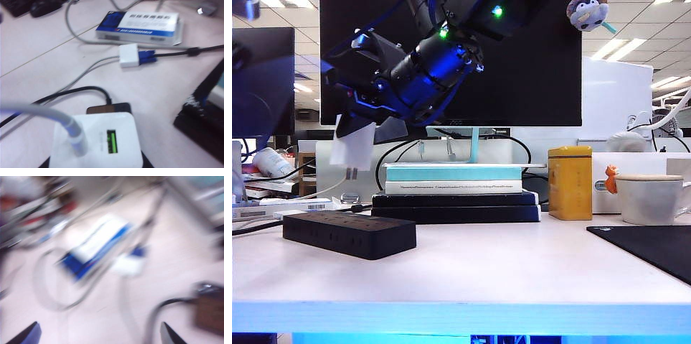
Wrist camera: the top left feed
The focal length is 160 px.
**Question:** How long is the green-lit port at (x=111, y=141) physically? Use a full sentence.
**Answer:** In the real world, the longest dimension of the green-lit port at (x=111, y=141) is about 0.011 m.

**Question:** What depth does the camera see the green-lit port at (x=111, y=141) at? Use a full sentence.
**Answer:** The green-lit port at (x=111, y=141) lies at roughly 0.081 m from the camera.

